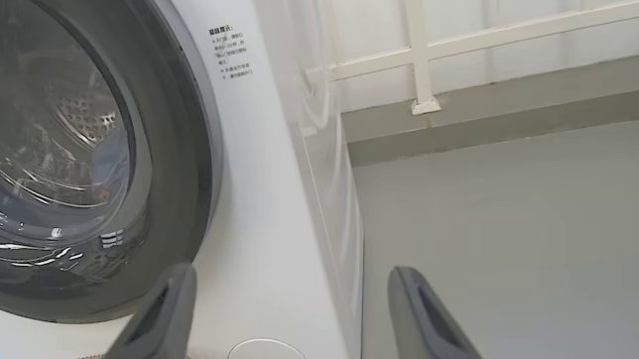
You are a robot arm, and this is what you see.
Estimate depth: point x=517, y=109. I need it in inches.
Around 46.0 inches.

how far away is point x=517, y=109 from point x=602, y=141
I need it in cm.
Around 18.6 centimetres.

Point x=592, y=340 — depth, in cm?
Around 61.8 centimetres.

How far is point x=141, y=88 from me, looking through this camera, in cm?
Around 40.7 centimetres.

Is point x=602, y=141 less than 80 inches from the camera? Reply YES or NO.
YES.

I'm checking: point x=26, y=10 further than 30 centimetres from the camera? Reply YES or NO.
YES.

